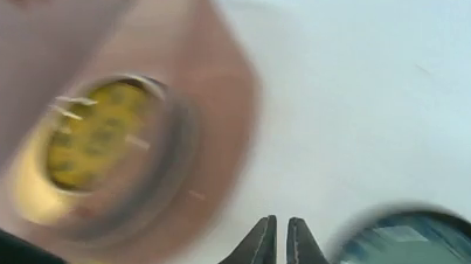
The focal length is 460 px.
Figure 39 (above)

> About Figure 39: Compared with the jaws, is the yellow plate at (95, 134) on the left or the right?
left
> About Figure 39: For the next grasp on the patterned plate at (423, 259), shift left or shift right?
right
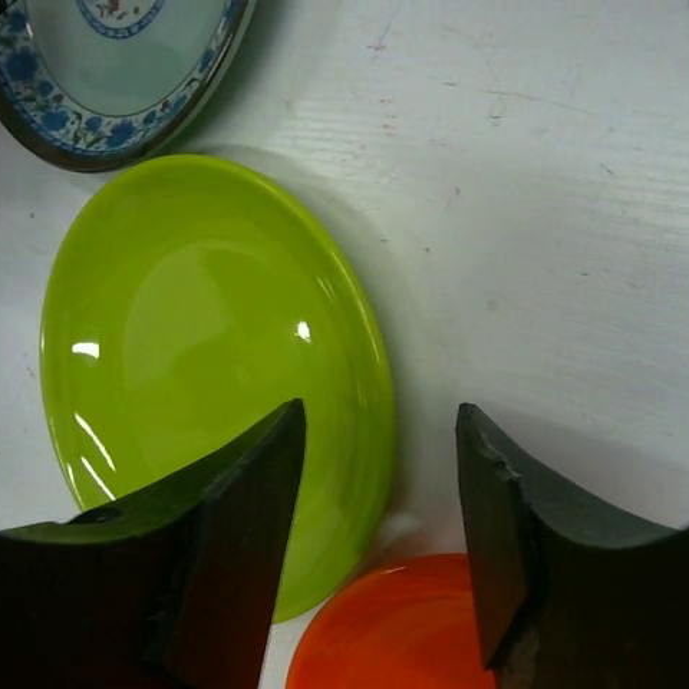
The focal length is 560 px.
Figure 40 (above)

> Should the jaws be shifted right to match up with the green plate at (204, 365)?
No
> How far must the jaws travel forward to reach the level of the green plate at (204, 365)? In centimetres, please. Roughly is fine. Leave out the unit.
3
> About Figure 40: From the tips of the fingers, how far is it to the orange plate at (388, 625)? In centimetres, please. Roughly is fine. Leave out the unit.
6
